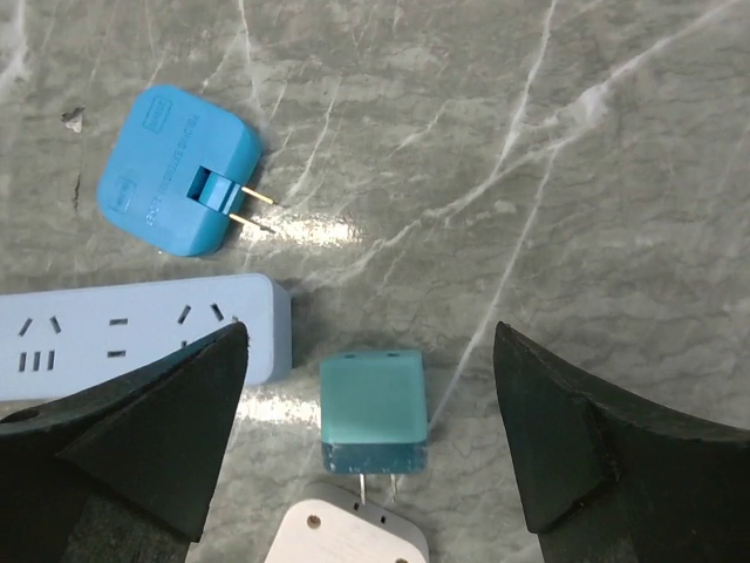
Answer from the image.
Which way should a virtual pan shift the view, left or right, so that the blue adapter at pixel (183,161) drifts toward the centre? Return JSON.

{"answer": "left"}

To carry something from the white adapter at pixel (329,527) over to the blue adapter at pixel (183,161), which direction in the camera image does the arm travel, right or left? Return JSON.

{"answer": "left"}

